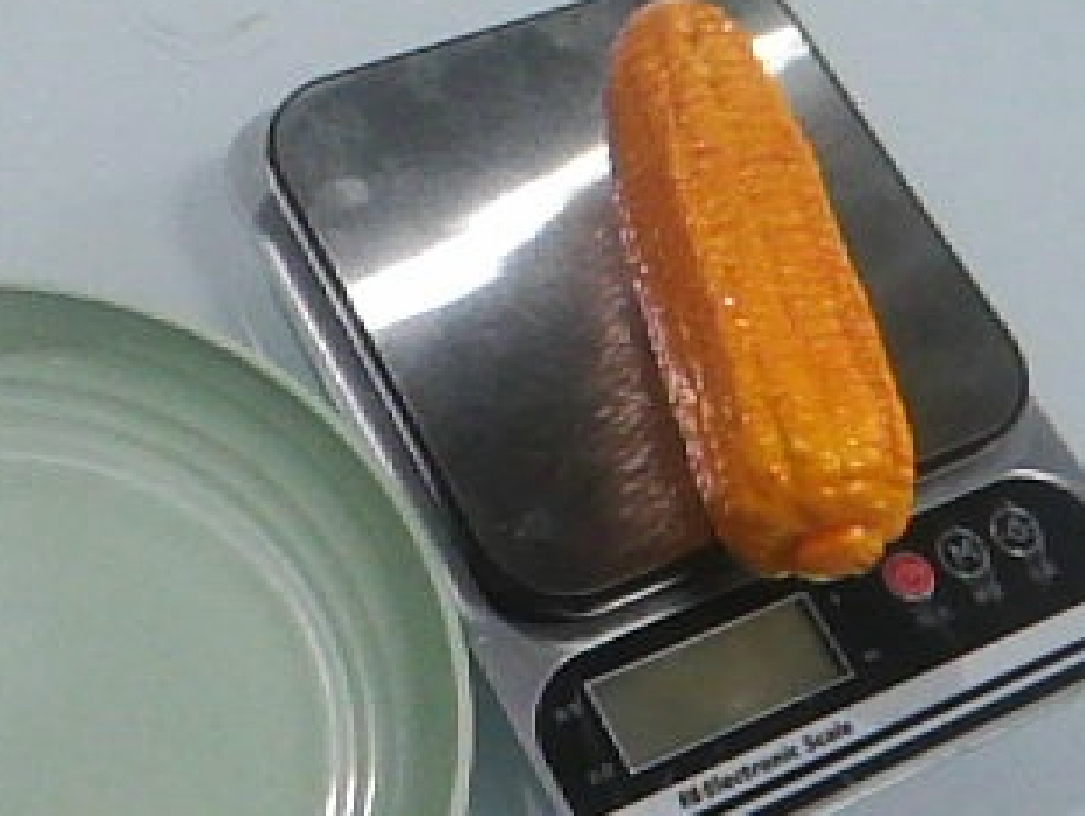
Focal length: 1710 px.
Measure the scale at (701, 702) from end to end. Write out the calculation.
Physical span ~ 19.4 cm
Opposite edges: (489, 28), (899, 773)
Span in pixels = sqrt((899 - 489)**2 + (773 - 28)**2) = 850 px
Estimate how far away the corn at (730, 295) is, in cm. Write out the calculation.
Physical span ~ 4.3 cm
Opposite edges: (647, 322), (850, 257)
Span in pixels = sqrt((850 - 647)**2 + (322 - 257)**2) = 213 px
Distance = focal length * physical span / span in pixels = 1710 * 4.3 / 213 = 34.5 cm
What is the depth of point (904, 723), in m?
0.356
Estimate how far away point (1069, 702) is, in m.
0.390
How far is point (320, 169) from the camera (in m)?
0.377
